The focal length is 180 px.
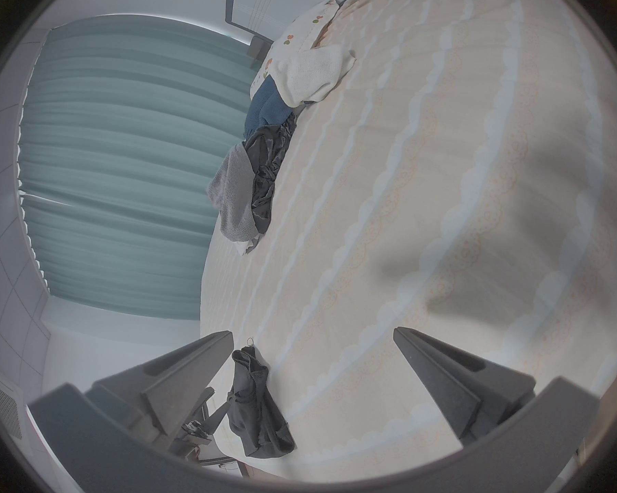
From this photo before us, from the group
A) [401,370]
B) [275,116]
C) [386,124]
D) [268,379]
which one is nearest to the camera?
[401,370]

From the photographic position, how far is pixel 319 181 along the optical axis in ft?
0.780

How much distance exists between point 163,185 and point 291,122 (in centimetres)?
150.3

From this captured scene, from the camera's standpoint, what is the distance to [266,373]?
0.873 ft

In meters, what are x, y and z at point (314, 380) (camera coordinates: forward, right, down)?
(0.180, 0.007, 0.158)

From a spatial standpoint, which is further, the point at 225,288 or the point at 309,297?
the point at 225,288

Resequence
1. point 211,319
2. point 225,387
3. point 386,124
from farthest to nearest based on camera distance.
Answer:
point 211,319
point 225,387
point 386,124

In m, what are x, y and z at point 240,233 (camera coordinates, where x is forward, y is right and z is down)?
(0.345, -0.137, -0.026)

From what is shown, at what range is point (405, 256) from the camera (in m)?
0.129

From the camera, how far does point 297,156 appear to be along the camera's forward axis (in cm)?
31.3

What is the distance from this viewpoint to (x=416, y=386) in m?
0.096

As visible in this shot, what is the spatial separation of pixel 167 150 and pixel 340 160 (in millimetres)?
1591

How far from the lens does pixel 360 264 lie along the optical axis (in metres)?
0.163

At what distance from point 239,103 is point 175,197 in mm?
966

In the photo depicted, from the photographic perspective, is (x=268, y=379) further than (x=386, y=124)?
Yes

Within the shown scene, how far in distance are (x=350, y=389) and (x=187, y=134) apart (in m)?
1.696

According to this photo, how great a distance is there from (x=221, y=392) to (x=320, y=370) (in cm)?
66.2

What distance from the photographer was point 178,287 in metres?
1.911

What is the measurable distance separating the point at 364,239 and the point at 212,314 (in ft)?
2.951

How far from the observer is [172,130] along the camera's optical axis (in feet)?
3.283

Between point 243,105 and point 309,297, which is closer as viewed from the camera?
point 309,297

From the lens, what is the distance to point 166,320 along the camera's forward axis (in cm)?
209.9

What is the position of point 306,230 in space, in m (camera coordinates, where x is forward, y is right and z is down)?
(0.245, -0.003, -0.022)
